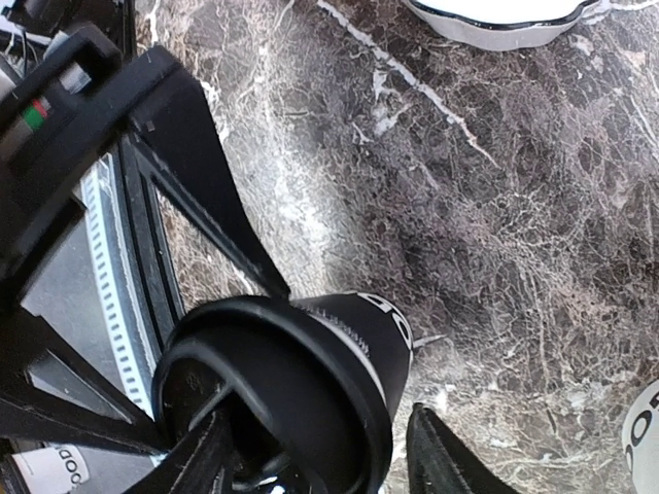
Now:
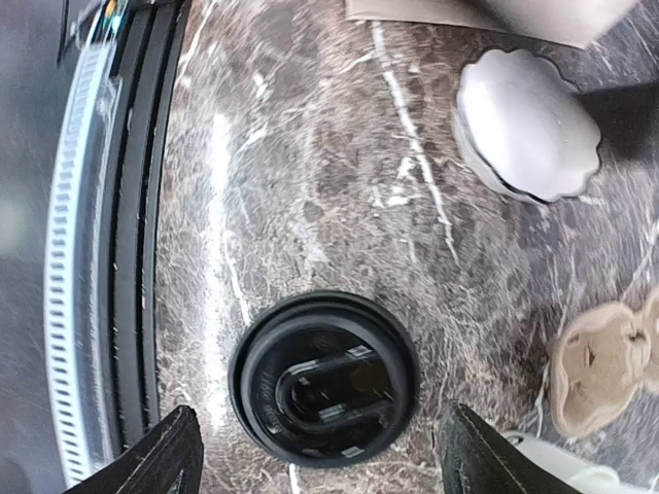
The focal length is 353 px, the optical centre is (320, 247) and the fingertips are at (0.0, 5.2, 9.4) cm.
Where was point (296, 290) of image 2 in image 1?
[312, 281]
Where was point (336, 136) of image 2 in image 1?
[293, 92]
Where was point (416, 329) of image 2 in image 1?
[476, 277]
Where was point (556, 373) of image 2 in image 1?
out of view
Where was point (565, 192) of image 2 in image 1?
[589, 3]
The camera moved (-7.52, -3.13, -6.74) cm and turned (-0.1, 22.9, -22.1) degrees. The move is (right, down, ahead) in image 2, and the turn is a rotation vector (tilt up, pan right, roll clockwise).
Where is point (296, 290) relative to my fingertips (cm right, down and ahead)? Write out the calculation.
In image 1: (312, 281)
Lens distortion: small
With the camera's turn undone = (312, 281) rotated by (0.1, -22.9, 22.1) degrees = (151, 249)
Parallax in x = 151 - 296 = -145 px
Pixels from centre = 151 - 320 = -169 px
Depth = (focal length × move right - pixels from centre × move ahead) / parallax = (353 × (-7.52) - (-169) × (-6.74)) / (-145) = (-2654.56 - 1139.06) / (-145) = -3793.62 / (-145) = 26.2 cm
Right of the camera = (x - centre x) × depth / focal length = (296 - 320) × 26.2 / 353 = -1.8 cm
Down from the camera = (y - centre y) × depth / focal length = (290 - 247) × 26.2 / 353 = 3.2 cm
Offset = (right, down, depth) - fingertips = (-1.8, 3.2, 26.2) - (0.0, 5.2, 9.4) = (-1.8, -2.0, 16.8) cm
If I closed now, would that point be between the fingertips? no
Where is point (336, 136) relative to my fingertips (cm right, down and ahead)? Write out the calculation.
In image 1: (293, 92)
Lens distortion: small
With the camera's turn undone = (293, 92) rotated by (0.1, -22.9, 22.1) degrees = (212, 52)
Parallax in x = 212 - 336 = -124 px
Pixels from centre = 212 - 320 = -108 px
Depth = (focal length × move right - pixels from centre × move ahead) / parallax = (353 × (-7.52) - (-108) × (-6.74)) / (-124) = (-2654.56 - 727.92) / (-124) = -3382.48 / (-124) = 27.3 cm
Right of the camera ≈ 1.3 cm
Down from the camera ≈ -8.9 cm
Offset = (right, down, depth) - fingertips = (1.3, -8.9, 27.3) - (0.0, 5.2, 9.4) = (1.3, -14.1, 17.9) cm
If I closed now, would that point be between the fingertips? no
